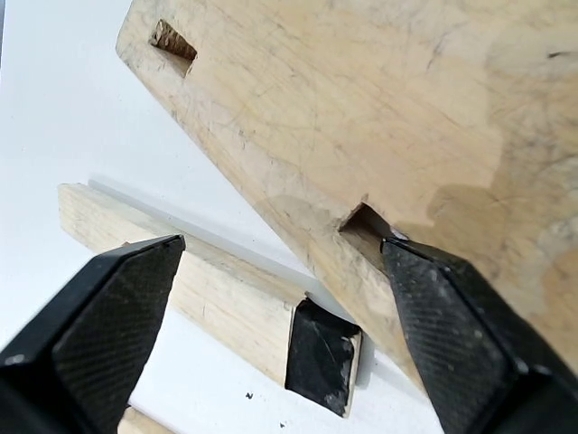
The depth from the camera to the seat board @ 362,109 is 3.6 inches.
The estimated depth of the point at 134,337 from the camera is 2.8 inches.
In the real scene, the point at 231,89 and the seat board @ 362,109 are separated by 2.2 inches, point to point.
